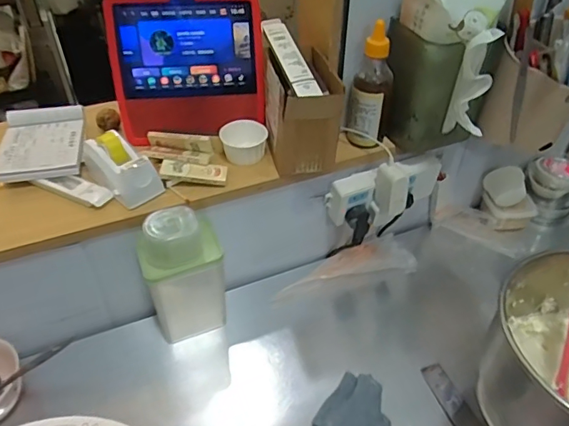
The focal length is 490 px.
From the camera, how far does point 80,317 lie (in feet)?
2.32

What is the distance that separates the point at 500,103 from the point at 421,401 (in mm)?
435

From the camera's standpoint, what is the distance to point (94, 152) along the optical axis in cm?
63.1

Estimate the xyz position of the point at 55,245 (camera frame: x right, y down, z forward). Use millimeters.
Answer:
(-292, 41, 627)

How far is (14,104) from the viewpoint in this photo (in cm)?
218.2

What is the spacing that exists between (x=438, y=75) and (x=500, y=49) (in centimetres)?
10.4

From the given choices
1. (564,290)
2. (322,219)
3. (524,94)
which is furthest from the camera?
(322,219)

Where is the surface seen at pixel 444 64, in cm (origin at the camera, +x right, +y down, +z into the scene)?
(20.8, -19.3, 63.9)

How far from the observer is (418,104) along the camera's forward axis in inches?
26.81

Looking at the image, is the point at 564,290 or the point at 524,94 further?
the point at 524,94

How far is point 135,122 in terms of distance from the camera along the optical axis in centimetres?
71.6

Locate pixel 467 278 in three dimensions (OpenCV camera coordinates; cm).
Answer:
(32.9, 11.9, 88.5)

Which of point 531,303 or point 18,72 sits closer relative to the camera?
point 531,303

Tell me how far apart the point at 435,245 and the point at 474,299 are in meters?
0.12

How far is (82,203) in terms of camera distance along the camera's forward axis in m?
0.62

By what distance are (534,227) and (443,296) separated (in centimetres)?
23.7

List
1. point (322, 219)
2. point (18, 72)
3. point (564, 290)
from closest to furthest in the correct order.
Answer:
point (564, 290), point (322, 219), point (18, 72)

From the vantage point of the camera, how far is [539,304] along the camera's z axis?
64.0 centimetres

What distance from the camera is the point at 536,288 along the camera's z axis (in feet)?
2.06

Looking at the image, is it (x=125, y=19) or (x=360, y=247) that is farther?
(x=360, y=247)

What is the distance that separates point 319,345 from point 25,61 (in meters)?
1.87

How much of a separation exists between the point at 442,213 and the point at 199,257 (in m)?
0.46

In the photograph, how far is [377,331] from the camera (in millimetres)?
920
